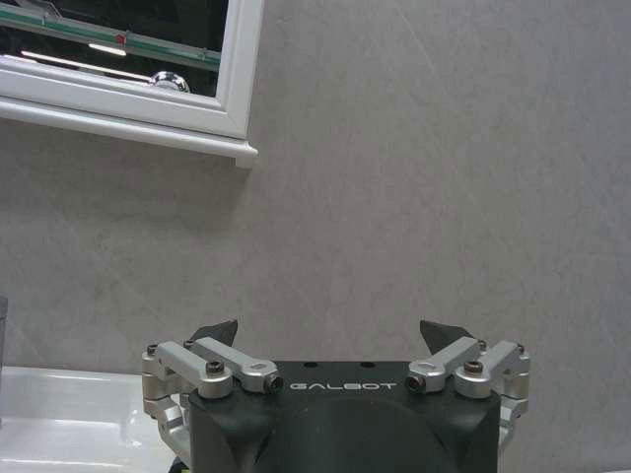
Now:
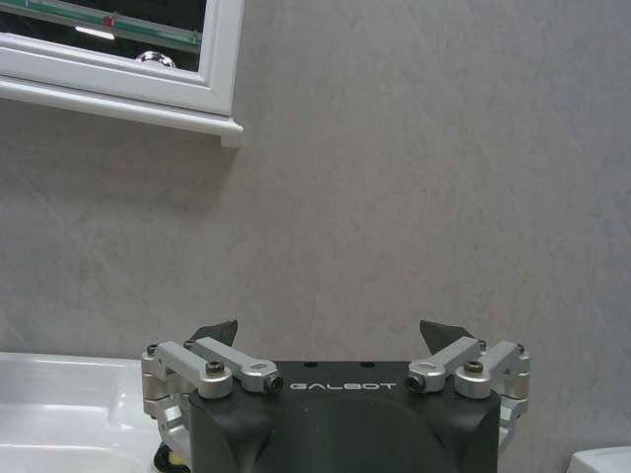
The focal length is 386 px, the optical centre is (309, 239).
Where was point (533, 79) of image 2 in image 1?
[540, 102]
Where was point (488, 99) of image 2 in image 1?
[495, 121]
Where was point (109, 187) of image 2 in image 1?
[126, 206]
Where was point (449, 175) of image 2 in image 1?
[457, 196]
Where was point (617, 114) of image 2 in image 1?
[623, 136]
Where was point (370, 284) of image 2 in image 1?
[379, 302]
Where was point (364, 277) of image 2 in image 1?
[373, 295]
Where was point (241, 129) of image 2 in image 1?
[255, 152]
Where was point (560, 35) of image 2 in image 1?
[565, 60]
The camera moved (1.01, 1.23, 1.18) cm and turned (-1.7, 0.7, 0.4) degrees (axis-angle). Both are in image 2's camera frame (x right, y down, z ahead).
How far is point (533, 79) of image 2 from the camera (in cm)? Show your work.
Same point in image 1: (540, 102)
Lens distortion: small
Corrected for the turn = (540, 102) rotated by (1.7, -0.7, -0.4) degrees = (535, 88)
Parallax in y = 88 - 79 = 9 px, too small to triangulate
Depth by eye: about 65.1 cm
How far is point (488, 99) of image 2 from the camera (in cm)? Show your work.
Same point in image 1: (495, 121)
Lens distortion: small
Corrected for the turn = (495, 121) rotated by (1.7, -0.7, -0.4) degrees = (490, 108)
Parallax in y = 108 - 99 = 9 px, too small to triangulate
Depth by eye: about 64.7 cm
